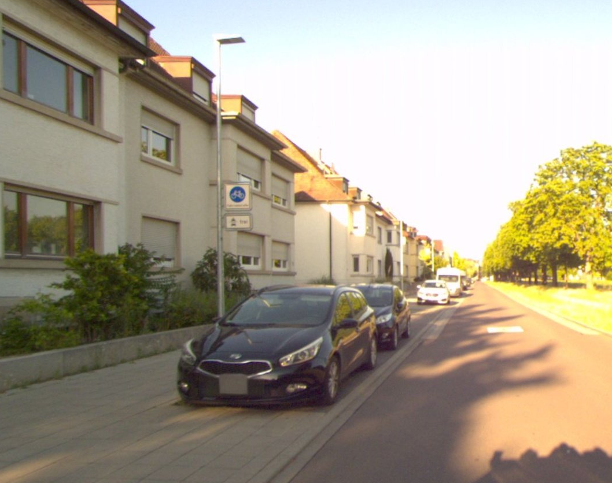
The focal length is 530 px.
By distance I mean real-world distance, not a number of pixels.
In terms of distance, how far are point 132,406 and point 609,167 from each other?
1497 inches

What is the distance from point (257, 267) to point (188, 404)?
634 inches

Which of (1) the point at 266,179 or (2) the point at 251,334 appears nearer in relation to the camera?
(2) the point at 251,334

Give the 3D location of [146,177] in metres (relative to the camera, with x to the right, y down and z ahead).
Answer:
(-3.94, -1.69, 16.80)

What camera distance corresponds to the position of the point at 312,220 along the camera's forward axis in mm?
38687

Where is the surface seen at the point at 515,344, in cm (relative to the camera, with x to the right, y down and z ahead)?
(490, 242, 1149)

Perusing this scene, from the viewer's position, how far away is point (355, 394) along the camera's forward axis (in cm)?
777

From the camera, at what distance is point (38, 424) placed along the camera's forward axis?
685 cm

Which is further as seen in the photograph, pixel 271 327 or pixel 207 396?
pixel 271 327

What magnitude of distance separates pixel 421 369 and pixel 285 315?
3343mm

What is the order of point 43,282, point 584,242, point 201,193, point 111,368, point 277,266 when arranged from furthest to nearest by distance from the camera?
1. point 584,242
2. point 277,266
3. point 201,193
4. point 43,282
5. point 111,368

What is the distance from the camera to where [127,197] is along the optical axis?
16036 mm

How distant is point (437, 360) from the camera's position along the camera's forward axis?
10512 mm

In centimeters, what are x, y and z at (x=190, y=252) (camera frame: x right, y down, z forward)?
(-322, 43, 1875)

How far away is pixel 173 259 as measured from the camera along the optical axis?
18.1 meters

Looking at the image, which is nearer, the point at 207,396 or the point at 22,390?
the point at 207,396

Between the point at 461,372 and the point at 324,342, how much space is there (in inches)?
136

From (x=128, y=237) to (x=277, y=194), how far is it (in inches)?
433

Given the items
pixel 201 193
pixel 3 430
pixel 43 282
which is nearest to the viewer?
pixel 3 430

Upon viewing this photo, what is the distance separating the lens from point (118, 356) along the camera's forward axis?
10425 mm

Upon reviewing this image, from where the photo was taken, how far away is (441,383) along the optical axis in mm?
8191

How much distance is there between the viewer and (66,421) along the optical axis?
6963 millimetres

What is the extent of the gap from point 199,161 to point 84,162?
6.13 m
